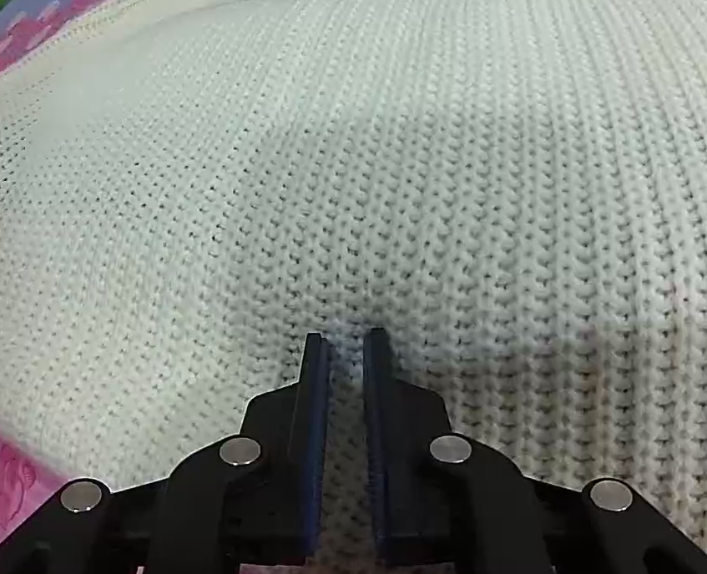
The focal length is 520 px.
| viewer distance to the spot at pixel (318, 268) (mm) | 125 |
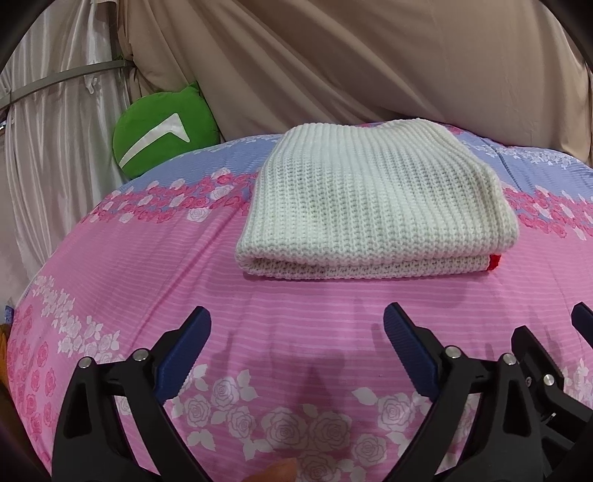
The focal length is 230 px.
| viewer distance to the spot at pixel (140, 345) (mm) | 143 |
